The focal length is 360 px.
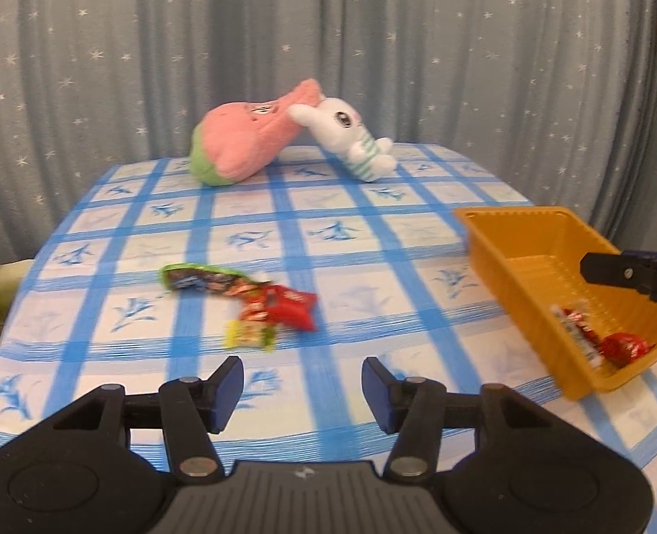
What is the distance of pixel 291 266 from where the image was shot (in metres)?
0.394

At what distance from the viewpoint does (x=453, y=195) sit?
573 mm

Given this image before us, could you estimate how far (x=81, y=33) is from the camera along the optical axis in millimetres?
503

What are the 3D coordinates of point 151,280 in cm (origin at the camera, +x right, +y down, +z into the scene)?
(-19.5, 1.5, 36.2)

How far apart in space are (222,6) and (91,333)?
703 millimetres

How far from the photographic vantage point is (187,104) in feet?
2.256

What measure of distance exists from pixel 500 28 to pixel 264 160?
713mm

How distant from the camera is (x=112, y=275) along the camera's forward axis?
1.189ft

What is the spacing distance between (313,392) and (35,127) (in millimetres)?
847

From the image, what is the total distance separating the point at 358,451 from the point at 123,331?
0.785 feet

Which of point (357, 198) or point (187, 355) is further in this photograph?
point (357, 198)

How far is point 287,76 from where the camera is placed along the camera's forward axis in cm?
65.7

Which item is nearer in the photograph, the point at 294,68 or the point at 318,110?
the point at 318,110

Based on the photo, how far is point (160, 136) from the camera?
0.707 m

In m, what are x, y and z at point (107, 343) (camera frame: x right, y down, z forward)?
(-0.205, 0.071, 0.285)

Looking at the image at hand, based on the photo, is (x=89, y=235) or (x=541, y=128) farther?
(x=541, y=128)

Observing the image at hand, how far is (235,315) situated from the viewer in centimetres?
33.1
